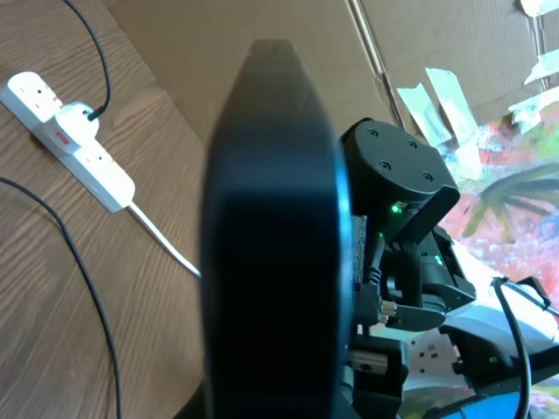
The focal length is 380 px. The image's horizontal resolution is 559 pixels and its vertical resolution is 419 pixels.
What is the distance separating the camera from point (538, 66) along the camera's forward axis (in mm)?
799

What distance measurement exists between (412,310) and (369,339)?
0.247ft

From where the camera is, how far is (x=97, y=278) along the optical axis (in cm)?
47.2

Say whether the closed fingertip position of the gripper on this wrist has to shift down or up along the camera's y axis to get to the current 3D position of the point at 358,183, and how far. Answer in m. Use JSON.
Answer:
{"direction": "up", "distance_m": 0.048}

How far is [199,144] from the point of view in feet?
2.943

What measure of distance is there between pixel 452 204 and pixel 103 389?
414mm

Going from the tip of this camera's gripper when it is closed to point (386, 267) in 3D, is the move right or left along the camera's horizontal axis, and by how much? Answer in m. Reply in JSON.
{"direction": "right", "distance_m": 0.073}

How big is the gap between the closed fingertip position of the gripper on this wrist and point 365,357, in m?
0.108

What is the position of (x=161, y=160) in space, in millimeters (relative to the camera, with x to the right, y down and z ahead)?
(-226, -95, 719)

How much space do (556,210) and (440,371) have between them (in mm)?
841

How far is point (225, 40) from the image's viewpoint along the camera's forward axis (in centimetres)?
76.9

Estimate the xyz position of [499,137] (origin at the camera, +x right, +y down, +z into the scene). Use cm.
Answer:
(52.4, -17.1, 90.4)

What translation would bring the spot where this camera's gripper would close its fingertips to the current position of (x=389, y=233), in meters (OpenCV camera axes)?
(0.067, -0.020, 0.130)

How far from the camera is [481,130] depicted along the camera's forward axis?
0.890 m

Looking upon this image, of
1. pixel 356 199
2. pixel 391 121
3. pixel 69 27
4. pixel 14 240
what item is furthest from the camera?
pixel 391 121

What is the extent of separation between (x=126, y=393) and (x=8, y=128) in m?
0.344

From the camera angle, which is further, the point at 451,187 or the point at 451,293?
the point at 451,293

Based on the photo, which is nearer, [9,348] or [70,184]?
[9,348]

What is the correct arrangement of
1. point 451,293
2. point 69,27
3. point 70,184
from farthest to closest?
point 69,27
point 70,184
point 451,293

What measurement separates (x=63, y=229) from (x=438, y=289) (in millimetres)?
418

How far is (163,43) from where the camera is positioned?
0.781 m

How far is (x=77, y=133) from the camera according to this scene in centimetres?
46.0

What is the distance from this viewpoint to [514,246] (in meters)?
1.110

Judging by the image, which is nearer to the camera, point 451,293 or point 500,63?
point 451,293

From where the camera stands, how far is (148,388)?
0.479 meters

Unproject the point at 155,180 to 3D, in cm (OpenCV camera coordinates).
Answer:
(-22.1, -5.1, 67.0)

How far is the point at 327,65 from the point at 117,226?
0.534 m
